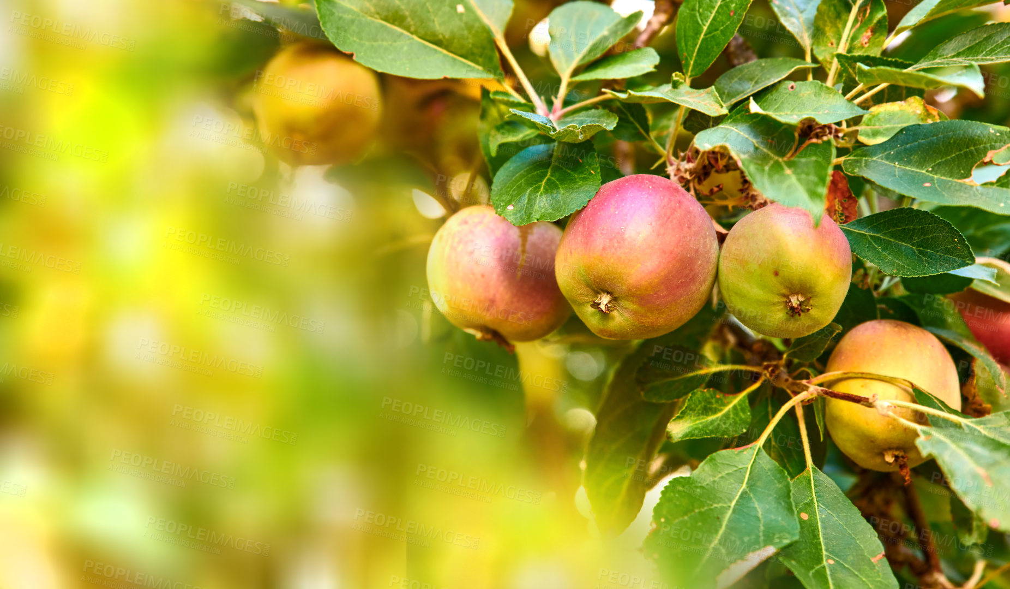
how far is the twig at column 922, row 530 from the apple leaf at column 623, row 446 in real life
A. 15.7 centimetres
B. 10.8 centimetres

A

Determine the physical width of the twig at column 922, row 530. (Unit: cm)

0.7 centimetres.

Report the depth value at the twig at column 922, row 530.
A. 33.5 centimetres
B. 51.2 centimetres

A

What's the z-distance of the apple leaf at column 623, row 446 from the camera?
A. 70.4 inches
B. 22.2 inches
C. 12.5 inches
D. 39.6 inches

C

